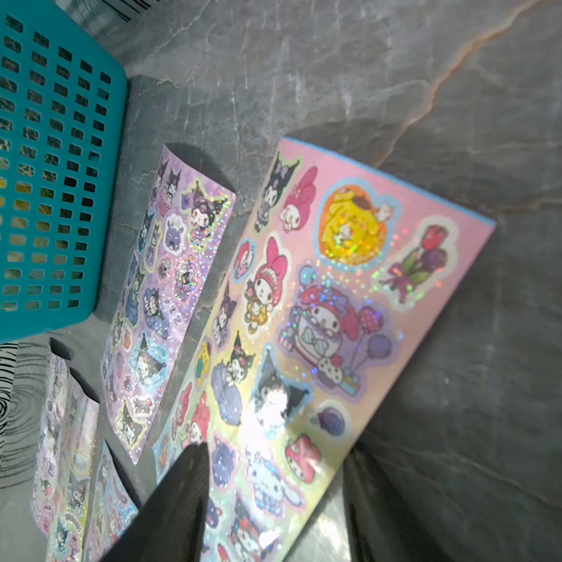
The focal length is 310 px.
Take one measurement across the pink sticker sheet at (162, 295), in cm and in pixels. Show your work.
Physical size ~ 17.2 cm
Opposite edges: (120, 440), (199, 172)
Apparent size = sqrt((199 - 120)**2 + (440 - 172)**2) = 279 px
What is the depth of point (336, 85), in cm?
11.3
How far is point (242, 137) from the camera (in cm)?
14.8
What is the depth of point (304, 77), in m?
0.124
